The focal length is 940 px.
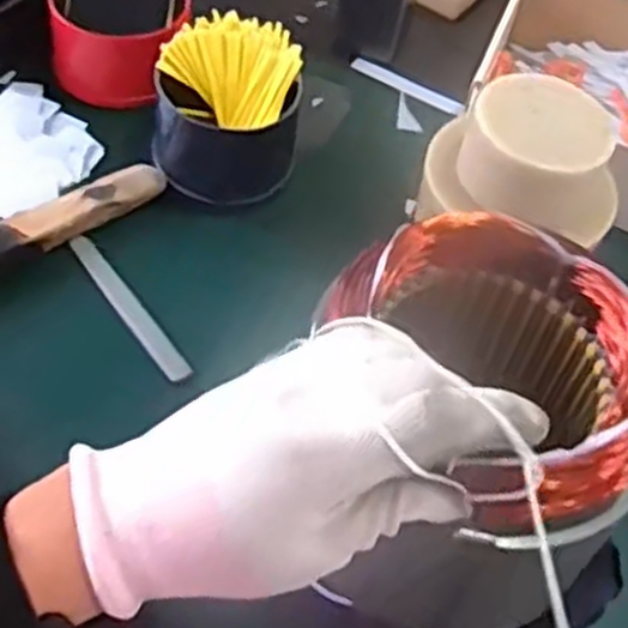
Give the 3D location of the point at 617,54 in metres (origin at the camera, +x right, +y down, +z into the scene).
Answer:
(0.248, -0.212, 0.746)

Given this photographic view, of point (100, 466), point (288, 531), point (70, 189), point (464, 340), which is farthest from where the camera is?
point (70, 189)

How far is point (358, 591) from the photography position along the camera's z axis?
0.473 metres

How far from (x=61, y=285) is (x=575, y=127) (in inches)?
13.06

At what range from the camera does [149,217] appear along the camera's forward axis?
0.649 m

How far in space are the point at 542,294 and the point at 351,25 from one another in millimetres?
384

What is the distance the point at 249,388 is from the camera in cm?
35.9

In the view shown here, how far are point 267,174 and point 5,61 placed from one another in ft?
0.739

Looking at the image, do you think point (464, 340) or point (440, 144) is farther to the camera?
point (440, 144)

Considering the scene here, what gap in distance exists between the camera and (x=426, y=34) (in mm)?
801

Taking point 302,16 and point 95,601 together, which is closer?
point 95,601

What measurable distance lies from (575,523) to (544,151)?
21.8 centimetres

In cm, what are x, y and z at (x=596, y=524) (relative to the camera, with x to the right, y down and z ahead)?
(11.0, 8.1, 37.5)

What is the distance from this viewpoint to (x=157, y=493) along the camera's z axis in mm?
346

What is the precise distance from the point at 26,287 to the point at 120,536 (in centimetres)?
29.2

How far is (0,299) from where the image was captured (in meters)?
0.586

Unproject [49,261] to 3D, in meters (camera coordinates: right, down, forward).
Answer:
(-0.169, -0.034, 0.598)

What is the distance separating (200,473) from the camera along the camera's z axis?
34.5 cm

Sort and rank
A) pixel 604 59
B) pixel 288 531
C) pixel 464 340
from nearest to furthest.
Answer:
1. pixel 288 531
2. pixel 464 340
3. pixel 604 59

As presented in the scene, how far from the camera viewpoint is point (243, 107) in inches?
24.81

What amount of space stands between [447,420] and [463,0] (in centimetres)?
55.9

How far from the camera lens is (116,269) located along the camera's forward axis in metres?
0.627
